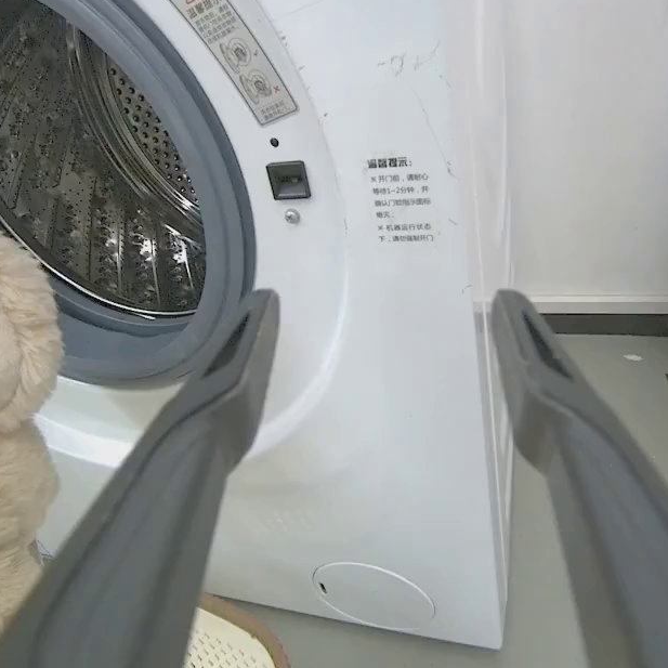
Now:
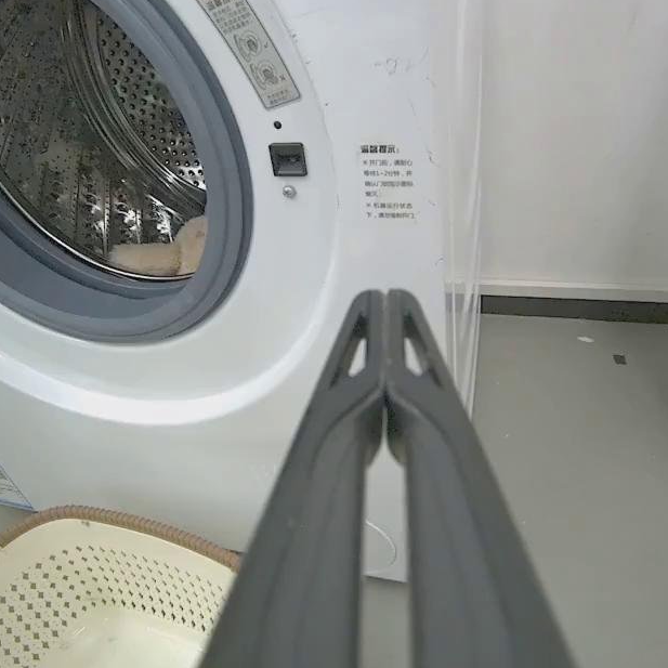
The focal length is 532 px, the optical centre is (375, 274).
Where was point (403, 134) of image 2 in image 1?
[415, 144]
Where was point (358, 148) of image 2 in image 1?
[365, 163]
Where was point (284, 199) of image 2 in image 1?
[287, 225]
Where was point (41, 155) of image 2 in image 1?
[53, 189]
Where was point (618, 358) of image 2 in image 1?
out of view
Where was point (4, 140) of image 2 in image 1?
[14, 176]
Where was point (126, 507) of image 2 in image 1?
hidden
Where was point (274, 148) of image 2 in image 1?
[272, 169]
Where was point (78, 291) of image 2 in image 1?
[84, 331]
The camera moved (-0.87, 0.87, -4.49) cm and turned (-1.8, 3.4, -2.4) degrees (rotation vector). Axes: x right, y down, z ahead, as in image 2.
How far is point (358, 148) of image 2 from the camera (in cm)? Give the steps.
Same point in image 1: (365, 163)
Lens distortion: small
Corrected for the turn = (365, 163) rotated by (1.8, -3.4, 2.4) degrees = (338, 144)
Disparity in x = 338 - 358 = -20 px
Pixels from centre = 338 - 375 = -37 px
Depth = (focal length · move right - pixels from centre · move ahead) / disparity = (532 · (-0.87) - (-37) · (-4.49)) / (-20) = (-462.84 - 166.13) / (-20) = -628.97 / (-20) = 31.4 cm
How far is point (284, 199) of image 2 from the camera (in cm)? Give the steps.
Same point in image 1: (287, 225)
Lens distortion: small
Corrected for the turn = (287, 225) rotated by (1.8, -3.4, 2.4) degrees = (256, 203)
Disparity in x = 256 - 284 = -28 px
Pixels from centre = 256 - 375 = -119 px
Depth = (focal length · move right - pixels from centre · move ahead) / disparity = (532 · (-0.87) - (-119) · (-4.49)) / (-28) = (-462.84 - 534.31) / (-28) = -997.15 / (-28) = 35.6 cm
